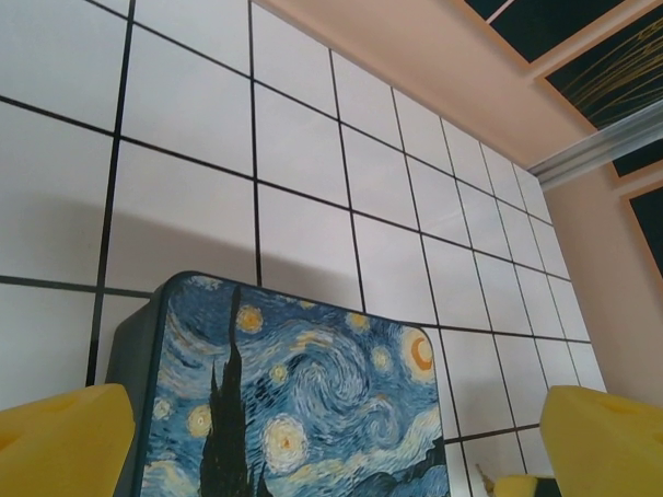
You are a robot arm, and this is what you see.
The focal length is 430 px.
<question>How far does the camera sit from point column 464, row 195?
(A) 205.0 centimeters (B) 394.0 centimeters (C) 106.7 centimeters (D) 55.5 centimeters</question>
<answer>D</answer>
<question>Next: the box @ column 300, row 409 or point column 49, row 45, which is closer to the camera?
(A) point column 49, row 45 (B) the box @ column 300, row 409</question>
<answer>B</answer>
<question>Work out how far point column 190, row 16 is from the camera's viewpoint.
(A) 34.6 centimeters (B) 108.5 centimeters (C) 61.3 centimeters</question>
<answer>A</answer>
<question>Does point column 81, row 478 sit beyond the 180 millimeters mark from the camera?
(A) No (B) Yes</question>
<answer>A</answer>
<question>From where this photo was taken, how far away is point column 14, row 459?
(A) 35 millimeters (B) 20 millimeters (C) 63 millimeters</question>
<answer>C</answer>
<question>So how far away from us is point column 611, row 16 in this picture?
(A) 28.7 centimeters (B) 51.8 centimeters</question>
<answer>B</answer>
